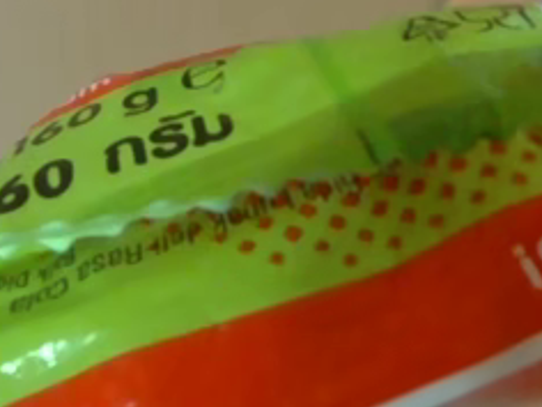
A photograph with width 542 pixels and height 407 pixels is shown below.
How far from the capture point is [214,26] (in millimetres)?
367

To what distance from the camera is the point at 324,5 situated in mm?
384

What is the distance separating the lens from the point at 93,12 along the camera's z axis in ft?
1.075

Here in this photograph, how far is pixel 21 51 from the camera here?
0.337 m

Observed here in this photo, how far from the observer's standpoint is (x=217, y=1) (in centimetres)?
35.0
